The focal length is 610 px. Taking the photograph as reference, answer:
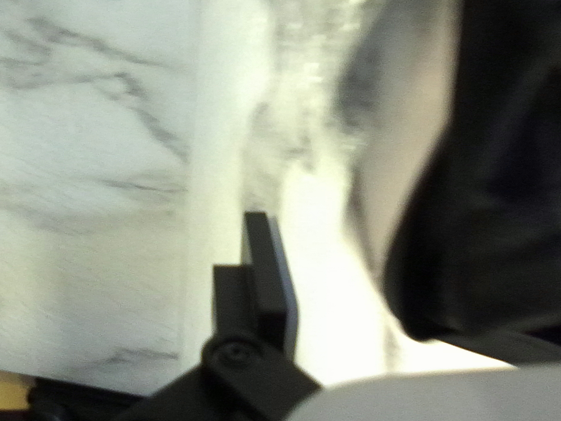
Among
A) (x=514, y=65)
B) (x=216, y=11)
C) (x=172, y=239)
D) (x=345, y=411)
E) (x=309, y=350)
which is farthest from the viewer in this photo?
(x=309, y=350)

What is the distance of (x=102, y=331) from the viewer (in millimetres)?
304

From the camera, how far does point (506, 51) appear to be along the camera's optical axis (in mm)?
192

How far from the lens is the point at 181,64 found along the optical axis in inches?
8.76

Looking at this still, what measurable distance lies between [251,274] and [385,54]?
4.97 inches

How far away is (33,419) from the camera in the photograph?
1.031ft

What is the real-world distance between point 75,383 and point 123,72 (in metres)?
0.190

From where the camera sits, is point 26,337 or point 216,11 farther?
point 26,337

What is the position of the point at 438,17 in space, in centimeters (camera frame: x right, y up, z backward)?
(5.0, 6.2, -21.0)

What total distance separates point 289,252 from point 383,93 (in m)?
0.079

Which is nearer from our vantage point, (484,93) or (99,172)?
(484,93)

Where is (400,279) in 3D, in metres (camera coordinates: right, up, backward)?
(0.040, -0.024, -0.215)

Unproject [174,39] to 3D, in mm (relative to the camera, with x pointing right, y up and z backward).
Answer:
(-38, 61, -218)

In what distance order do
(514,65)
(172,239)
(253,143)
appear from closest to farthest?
(514,65)
(253,143)
(172,239)

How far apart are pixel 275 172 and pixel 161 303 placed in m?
0.092

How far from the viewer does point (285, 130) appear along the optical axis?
0.236 meters

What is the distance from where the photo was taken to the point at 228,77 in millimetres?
225

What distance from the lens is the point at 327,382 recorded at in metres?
0.311

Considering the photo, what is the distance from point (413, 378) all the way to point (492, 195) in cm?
13.1

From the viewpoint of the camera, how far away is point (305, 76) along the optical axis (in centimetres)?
22.3

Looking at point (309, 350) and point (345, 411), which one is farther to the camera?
point (309, 350)

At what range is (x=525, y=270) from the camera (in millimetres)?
207

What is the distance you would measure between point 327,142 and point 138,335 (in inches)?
5.62
